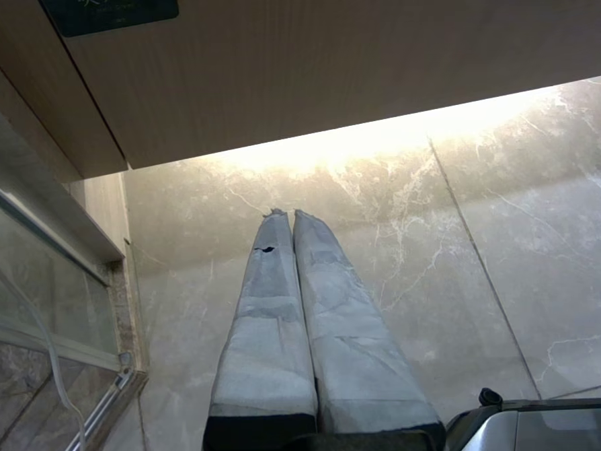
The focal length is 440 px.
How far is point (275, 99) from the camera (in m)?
0.48
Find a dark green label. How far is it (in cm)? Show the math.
Position in the image: (80, 21)
Edges: (51, 18), (171, 18)
Size in pixels = 171 - 51 = 120 px
Real size: about 9.1 cm
Distance = focal length * real size / size in pixels = 440 * 9.1 / 120 = 33.4 cm
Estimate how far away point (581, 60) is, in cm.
55.5
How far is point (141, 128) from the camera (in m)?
0.48
